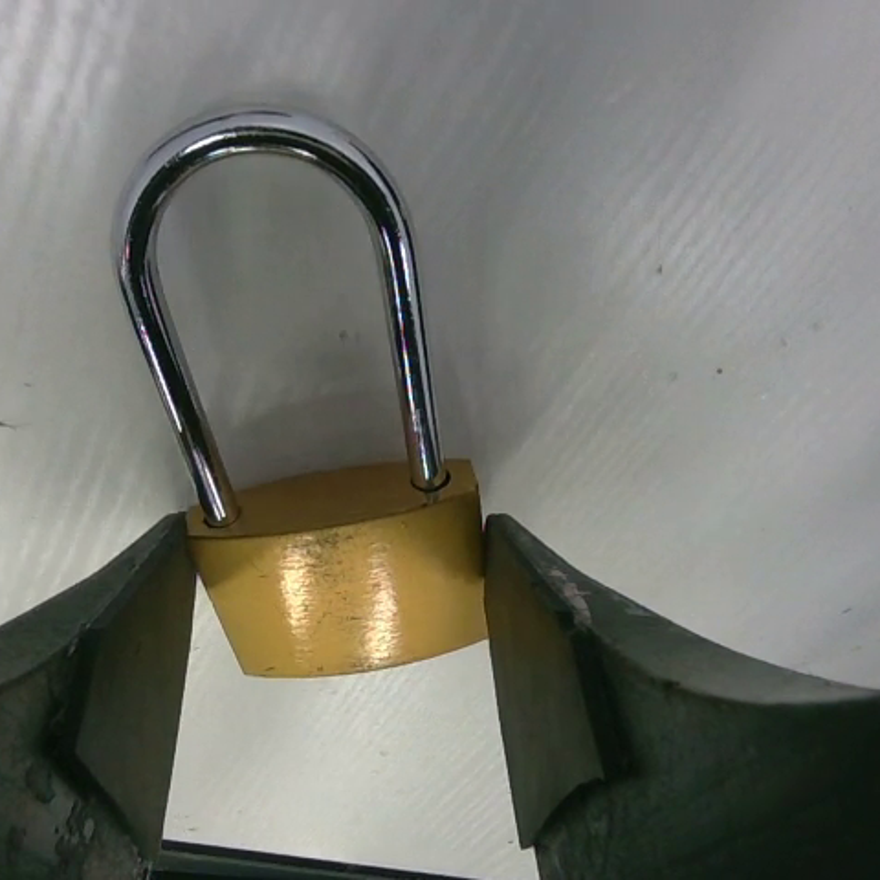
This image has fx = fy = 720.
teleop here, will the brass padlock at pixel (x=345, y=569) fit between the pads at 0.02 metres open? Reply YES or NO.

NO.

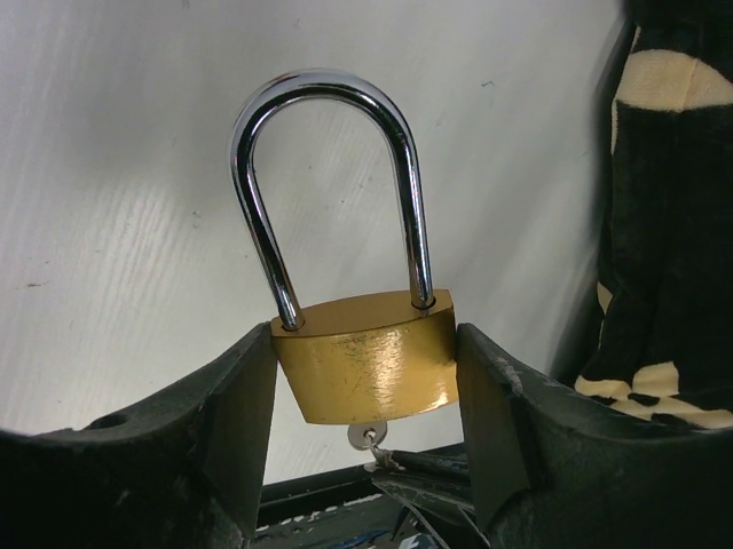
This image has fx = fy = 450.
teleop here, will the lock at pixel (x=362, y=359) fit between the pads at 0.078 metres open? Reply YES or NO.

YES.

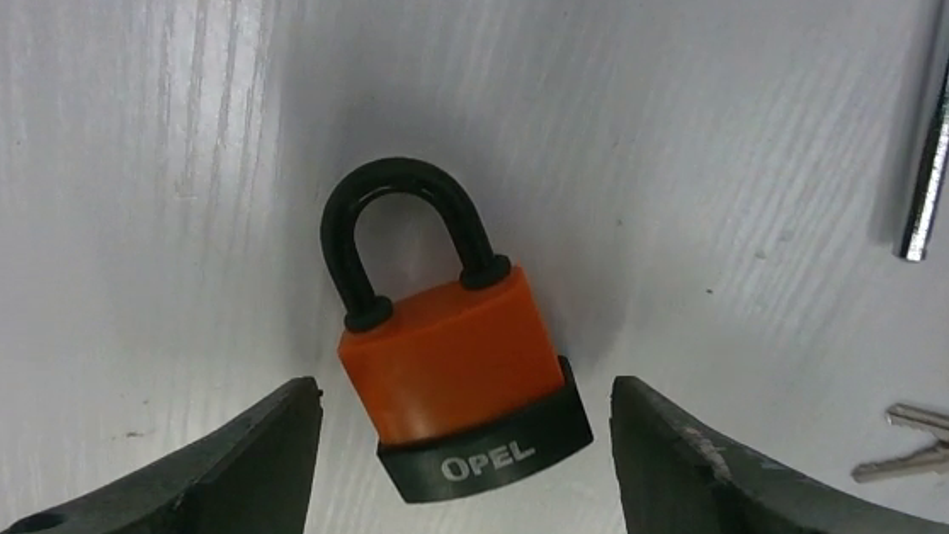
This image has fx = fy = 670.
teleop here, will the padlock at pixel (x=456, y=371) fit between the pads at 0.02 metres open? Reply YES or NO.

NO.

